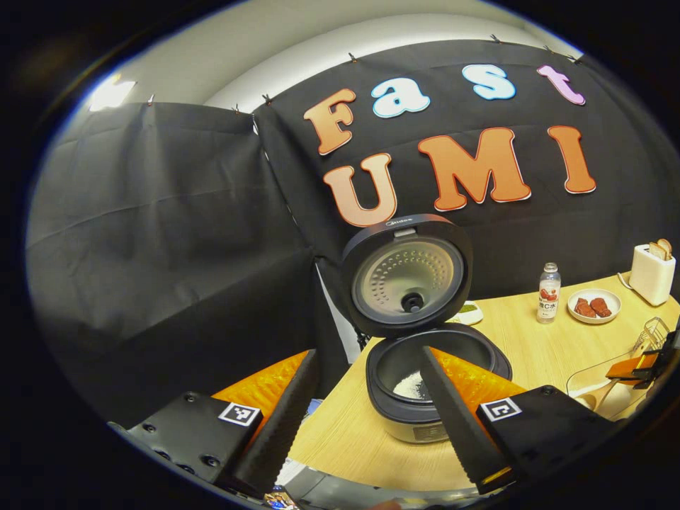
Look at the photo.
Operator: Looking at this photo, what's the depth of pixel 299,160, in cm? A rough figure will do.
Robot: ~104 centimeters.
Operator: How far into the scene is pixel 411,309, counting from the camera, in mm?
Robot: ~381 millimeters.
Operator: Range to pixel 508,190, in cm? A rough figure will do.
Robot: ~56 centimeters.
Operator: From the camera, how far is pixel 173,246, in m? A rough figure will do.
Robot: ~0.57 meters.
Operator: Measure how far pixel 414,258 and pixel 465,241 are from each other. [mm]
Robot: ~86 millimeters.
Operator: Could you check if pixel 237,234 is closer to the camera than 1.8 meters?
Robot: Yes.
